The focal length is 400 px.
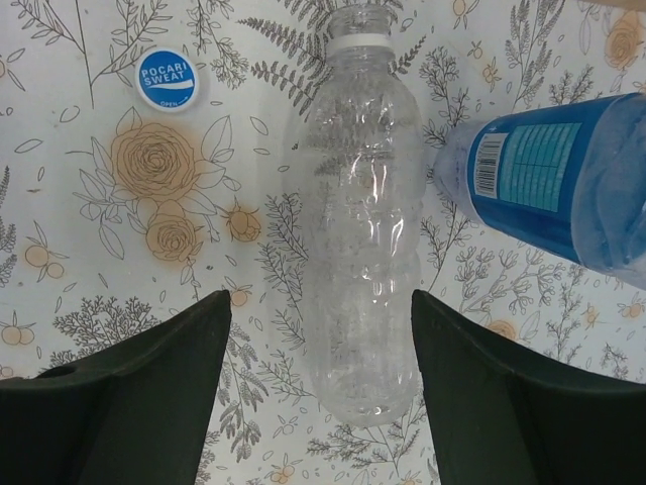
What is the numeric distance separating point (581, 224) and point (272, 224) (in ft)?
0.498

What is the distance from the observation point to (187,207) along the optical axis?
0.708 feet

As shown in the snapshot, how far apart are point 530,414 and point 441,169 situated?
19.1 cm

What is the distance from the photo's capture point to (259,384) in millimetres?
259

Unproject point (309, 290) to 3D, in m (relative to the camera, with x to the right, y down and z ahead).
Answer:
(-0.009, 0.027, 0.248)

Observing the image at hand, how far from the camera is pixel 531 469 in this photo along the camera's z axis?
0.219ft

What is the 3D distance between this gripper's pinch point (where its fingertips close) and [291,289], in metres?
0.098

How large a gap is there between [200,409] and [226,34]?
0.571 ft

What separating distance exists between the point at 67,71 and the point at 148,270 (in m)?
0.104

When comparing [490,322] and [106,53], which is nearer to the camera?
[106,53]

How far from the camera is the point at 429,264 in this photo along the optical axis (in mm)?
266

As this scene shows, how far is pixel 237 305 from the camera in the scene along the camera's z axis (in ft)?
0.786

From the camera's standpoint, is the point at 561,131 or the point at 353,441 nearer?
the point at 561,131

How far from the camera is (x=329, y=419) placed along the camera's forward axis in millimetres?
282

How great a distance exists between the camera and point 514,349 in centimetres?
8.9

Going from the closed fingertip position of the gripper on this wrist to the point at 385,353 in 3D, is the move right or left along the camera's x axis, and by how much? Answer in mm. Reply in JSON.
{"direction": "right", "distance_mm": 35}

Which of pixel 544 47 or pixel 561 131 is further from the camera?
pixel 544 47

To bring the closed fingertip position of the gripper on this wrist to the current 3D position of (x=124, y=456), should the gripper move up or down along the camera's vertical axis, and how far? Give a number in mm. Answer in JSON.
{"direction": "down", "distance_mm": 19}

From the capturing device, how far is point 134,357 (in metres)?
0.083

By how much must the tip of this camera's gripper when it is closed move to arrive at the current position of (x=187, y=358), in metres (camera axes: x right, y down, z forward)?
(-0.034, 0.010, -0.046)

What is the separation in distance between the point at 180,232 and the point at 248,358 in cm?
9.1

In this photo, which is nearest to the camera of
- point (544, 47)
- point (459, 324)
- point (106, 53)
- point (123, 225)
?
point (459, 324)

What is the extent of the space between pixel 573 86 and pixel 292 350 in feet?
0.825

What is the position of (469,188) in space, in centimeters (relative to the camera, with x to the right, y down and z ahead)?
(7.6, -3.0, 20.5)

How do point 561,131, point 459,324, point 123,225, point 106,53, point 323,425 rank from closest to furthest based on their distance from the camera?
point 459,324 < point 561,131 < point 106,53 < point 123,225 < point 323,425

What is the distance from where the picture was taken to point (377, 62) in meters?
0.200

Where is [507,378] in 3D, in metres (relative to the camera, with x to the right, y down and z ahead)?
(0.033, 0.024, 0.071)
